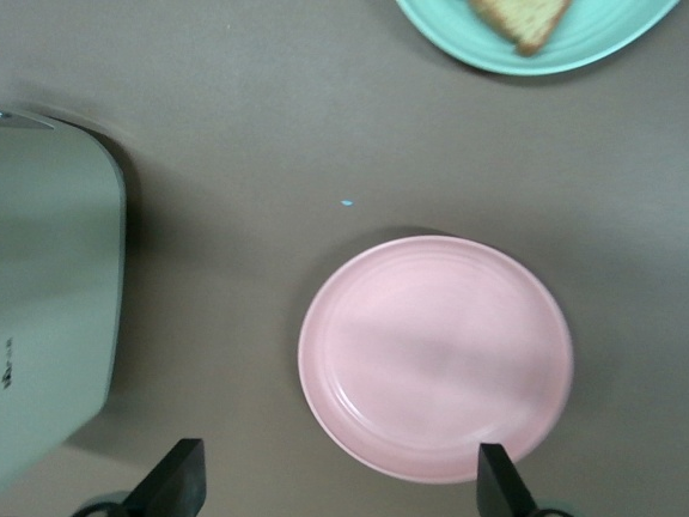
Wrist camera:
Vertical direction of the pink plate seen at (x=434, y=346) from the blue plate seen at (x=595, y=29) in the frame: down
Relative to the blue plate seen at (x=595, y=29), the pink plate seen at (x=434, y=346) is on the left in the image.
